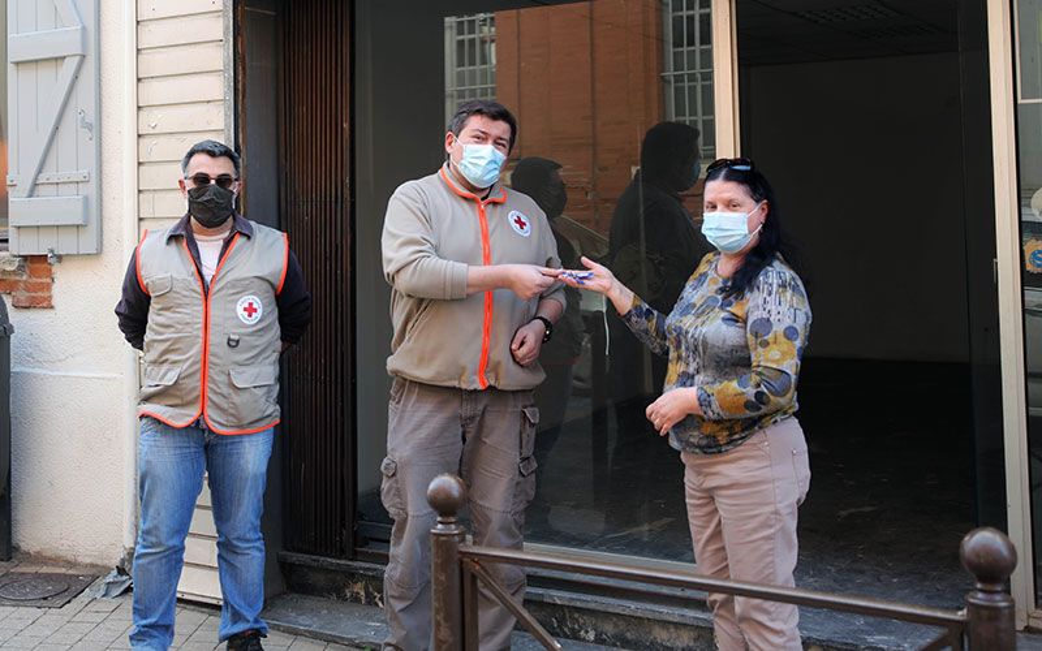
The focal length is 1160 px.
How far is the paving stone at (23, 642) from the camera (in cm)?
506.6
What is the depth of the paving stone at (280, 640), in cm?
502.3
